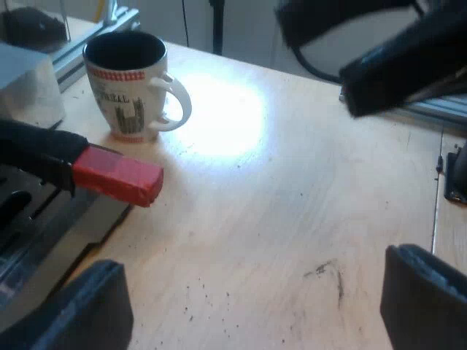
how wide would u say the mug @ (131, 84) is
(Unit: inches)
3.1
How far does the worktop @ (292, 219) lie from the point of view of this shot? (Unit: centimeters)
43.0
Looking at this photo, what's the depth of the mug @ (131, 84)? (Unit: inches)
16.8
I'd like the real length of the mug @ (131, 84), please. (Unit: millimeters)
112
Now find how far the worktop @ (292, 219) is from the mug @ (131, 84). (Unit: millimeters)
202
